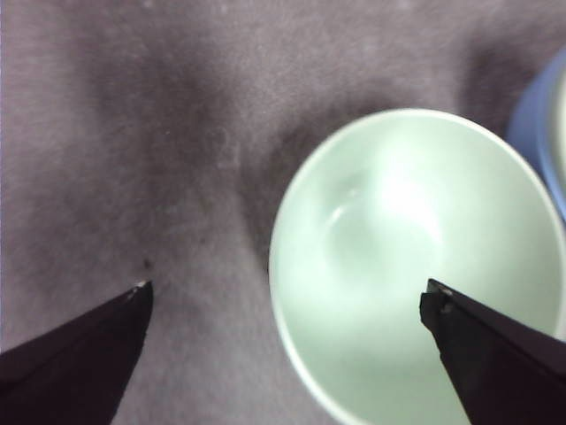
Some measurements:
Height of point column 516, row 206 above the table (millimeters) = 44
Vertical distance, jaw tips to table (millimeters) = 91
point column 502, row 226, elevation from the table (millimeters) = 37
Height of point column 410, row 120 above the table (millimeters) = 54
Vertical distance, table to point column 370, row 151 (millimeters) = 36
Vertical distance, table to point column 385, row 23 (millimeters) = 0
